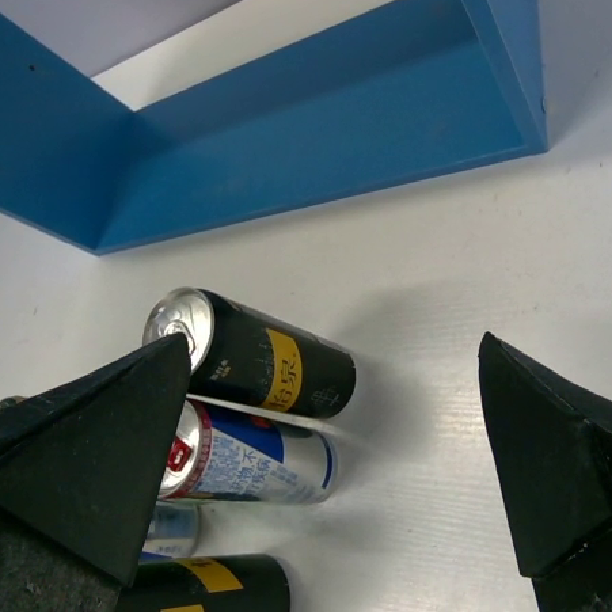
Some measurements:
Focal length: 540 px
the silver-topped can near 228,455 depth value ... 28 centimeters.
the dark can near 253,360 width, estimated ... 5 centimeters.
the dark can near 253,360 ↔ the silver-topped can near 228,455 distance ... 5 centimeters.
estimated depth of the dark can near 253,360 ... 29 centimeters.
